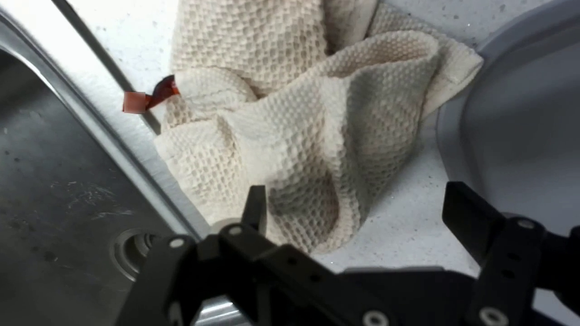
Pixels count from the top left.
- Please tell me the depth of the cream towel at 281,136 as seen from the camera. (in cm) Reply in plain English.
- It's about 15.1 cm away.
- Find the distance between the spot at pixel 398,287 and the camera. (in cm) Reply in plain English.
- Depth: 8.7 cm.
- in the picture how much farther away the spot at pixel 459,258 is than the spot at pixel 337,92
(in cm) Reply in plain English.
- Close to 10.5 cm.
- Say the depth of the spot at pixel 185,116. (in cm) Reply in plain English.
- The depth is 18.6 cm.
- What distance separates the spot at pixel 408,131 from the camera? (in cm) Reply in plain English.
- Its depth is about 17.5 cm.
